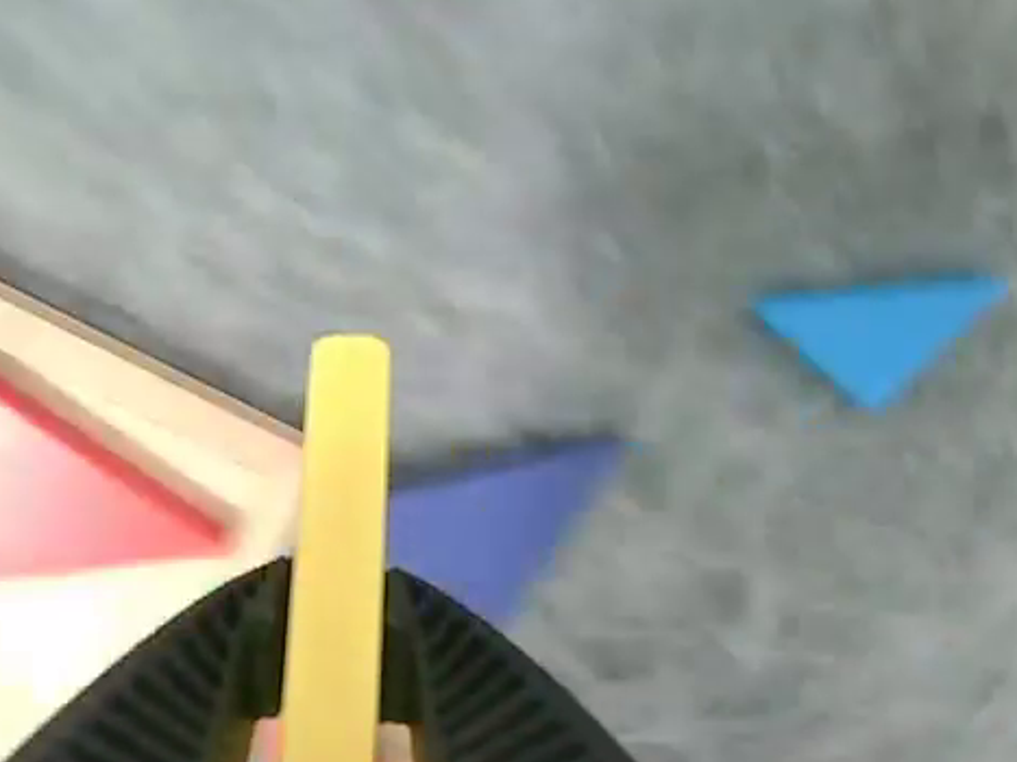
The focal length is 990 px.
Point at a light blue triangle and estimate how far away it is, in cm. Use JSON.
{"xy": [876, 329], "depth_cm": 19.2}
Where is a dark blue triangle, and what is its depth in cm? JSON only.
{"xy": [501, 519], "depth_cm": 20.4}
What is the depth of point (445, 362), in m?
0.204
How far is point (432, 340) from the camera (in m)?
0.202
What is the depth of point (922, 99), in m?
0.186
